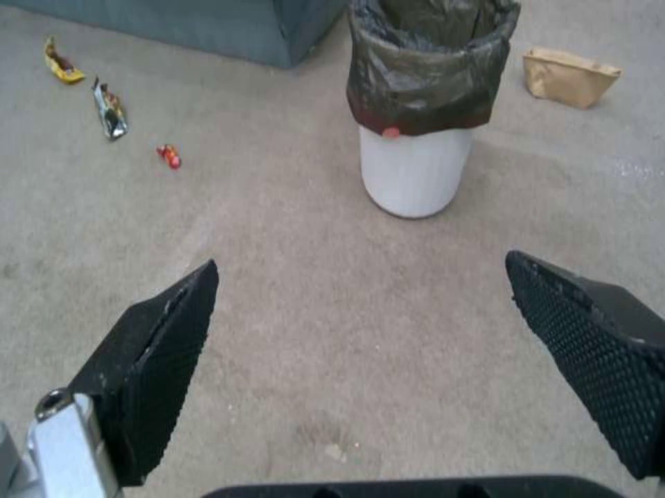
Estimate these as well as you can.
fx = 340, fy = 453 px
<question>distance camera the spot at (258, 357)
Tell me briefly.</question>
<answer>Roughly 498 millimetres from the viewpoint.</answer>
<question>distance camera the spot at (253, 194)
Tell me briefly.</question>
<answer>Roughly 692 millimetres from the viewpoint.</answer>
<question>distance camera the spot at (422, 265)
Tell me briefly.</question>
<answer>Roughly 569 millimetres from the viewpoint.</answer>
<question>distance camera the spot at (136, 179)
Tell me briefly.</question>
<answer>Roughly 742 millimetres from the viewpoint.</answer>
